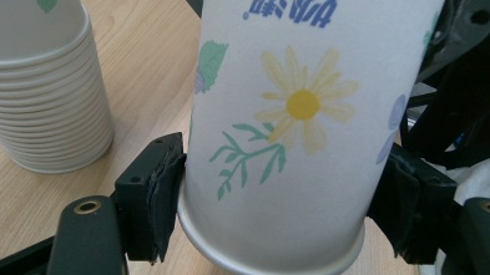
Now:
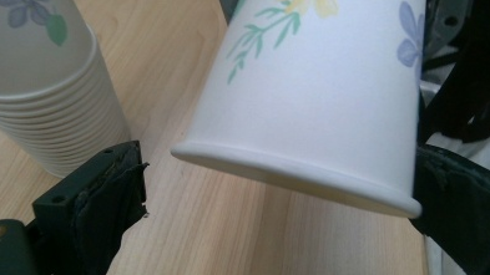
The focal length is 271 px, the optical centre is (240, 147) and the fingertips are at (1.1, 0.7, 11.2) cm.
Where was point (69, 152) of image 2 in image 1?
[43, 139]
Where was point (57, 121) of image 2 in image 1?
[35, 99]
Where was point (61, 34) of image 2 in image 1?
[50, 0]
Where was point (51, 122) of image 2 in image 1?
[28, 100]
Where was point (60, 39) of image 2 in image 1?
[48, 6]
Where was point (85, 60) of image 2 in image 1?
[74, 35]
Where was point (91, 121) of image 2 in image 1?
[73, 106]
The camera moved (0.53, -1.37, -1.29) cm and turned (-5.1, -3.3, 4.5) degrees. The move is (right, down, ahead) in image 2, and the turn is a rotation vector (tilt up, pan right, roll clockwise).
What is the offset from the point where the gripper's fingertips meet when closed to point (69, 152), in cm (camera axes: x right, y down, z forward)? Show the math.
Match in image 1: (43, 139)
Lens distortion: small
Corrected for the turn = (43, 139) rotated by (5.1, 3.3, -4.5) degrees = (64, 130)
Parallax in y = 130 − 152 = -22 px
Pixels from centre = 130 − 147 = -17 px
Depth = (focal length × move down − pixels from centre × move ahead) ÷ parallax = (271 × (-1.37) − (-17) × (-1.29)) ÷ (-22) = (-371.27 − 21.93) ÷ (-22) = -393.2 ÷ (-22) = 17.9 cm
Right of the camera = (x − centre x) × depth ÷ focal length = (69 − 240) × 17.9 ÷ 271 = -11.3 cm
Down from the camera = (y − centre y) × depth ÷ focal length = (152 − 147) × 17.9 ÷ 271 = 0.3 cm
Offset = (right, down, depth) − fingertips = (-11.3, 0.3, 17.9) − (1.1, 0.7, 11.2) = (-12.4, -0.4, 6.7) cm
If I closed now, would that point be between the fingertips? no
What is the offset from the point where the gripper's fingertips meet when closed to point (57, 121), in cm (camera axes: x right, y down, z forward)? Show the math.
Match in image 1: (35, 99)
Lens distortion: small
Corrected for the turn = (35, 99) rotated by (5.1, 3.3, -4.5) degrees = (51, 92)
Parallax in y = 92 − 121 = -29 px
Pixels from centre = 92 − 147 = -55 px
Depth = (focal length × move down − pixels from centre × move ahead) ÷ parallax = (271 × (-1.37) − (-55) × (-1.29)) ÷ (-29) = (-371.27 − 70.95) ÷ (-29) = -442.22 ÷ (-29) = 15.2 cm
Right of the camera = (x − centre x) × depth ÷ focal length = (57 − 240) × 15.2 ÷ 271 = -10.3 cm
Down from the camera = (y − centre y) × depth ÷ focal length = (121 − 147) × 15.2 ÷ 271 = -1.5 cm
Offset = (right, down, depth) − fingertips = (-10.3, -1.5, 15.2) − (1.1, 0.7, 11.2) = (-11.4, -2.2, 4.0) cm
If I closed now, would that point be between the fingertips? no
